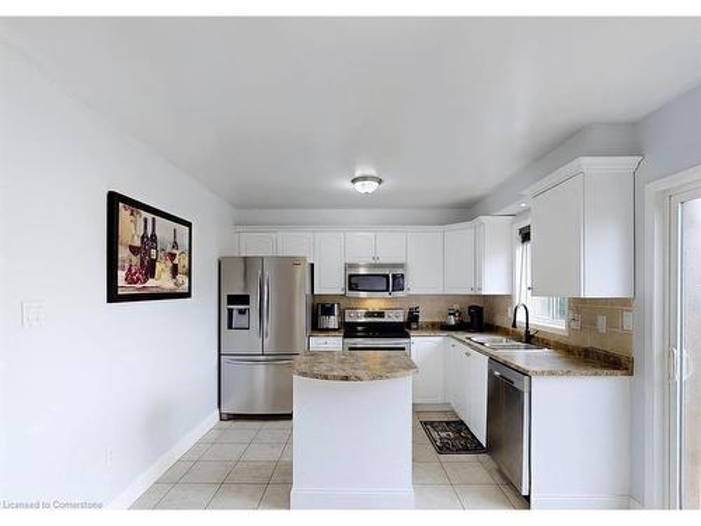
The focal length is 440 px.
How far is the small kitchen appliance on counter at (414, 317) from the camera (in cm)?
549.2
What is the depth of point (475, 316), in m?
5.137
